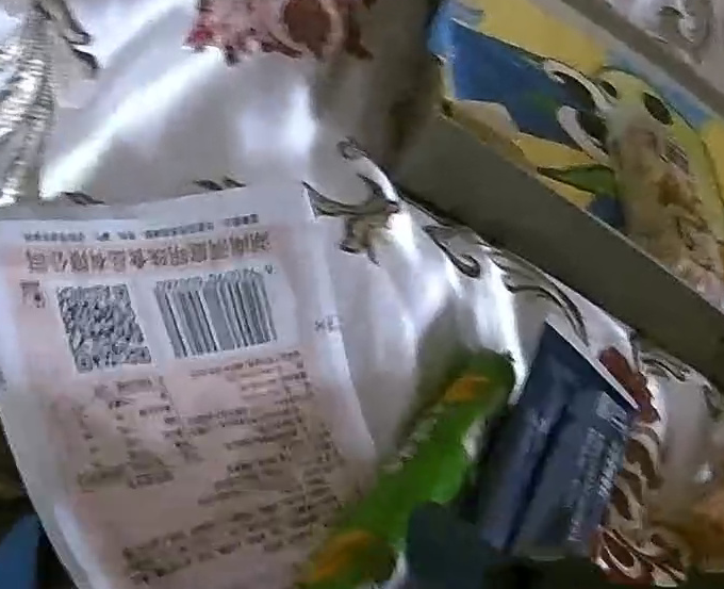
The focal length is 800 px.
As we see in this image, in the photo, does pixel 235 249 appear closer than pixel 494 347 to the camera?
Yes

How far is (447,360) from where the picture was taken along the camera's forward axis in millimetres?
234

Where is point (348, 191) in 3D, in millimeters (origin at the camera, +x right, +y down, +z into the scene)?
(-4, -33, 257)

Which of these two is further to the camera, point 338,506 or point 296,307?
point 296,307

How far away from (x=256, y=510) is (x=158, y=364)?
0.130 ft

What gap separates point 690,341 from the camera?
31.4cm

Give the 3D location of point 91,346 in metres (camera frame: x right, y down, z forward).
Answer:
(-0.058, 0.011, 0.164)

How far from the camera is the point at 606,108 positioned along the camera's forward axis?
0.448 meters

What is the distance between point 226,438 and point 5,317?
0.185 feet

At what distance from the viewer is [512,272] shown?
28.9 centimetres

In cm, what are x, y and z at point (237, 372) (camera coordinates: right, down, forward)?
(-3.0, 1.9, 18.9)

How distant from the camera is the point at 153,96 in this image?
21.3 cm

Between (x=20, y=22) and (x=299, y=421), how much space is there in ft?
0.383

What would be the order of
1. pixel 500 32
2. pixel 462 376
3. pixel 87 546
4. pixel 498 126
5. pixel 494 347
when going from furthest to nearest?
pixel 500 32
pixel 498 126
pixel 494 347
pixel 462 376
pixel 87 546

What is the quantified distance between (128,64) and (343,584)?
14.2 cm

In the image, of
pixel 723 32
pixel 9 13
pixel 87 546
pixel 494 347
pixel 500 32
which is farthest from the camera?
pixel 723 32

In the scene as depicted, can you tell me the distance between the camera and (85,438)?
15.1 cm

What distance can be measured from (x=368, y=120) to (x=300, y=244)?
110 millimetres

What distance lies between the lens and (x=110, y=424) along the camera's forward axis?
15.7 cm

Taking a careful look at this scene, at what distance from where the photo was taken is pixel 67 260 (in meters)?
0.169

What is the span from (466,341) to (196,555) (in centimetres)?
12.1

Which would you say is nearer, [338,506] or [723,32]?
[338,506]

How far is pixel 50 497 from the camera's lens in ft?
0.450
